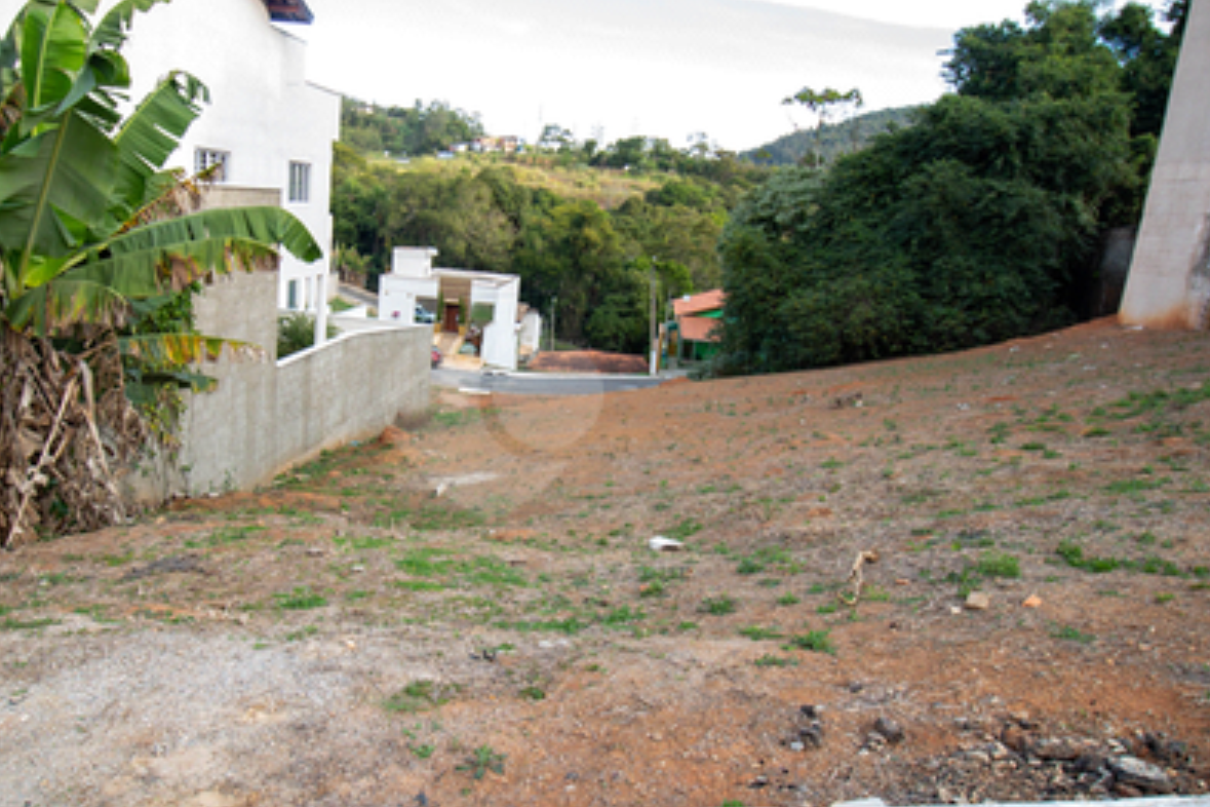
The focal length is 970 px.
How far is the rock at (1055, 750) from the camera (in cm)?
396.8
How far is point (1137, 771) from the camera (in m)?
3.738
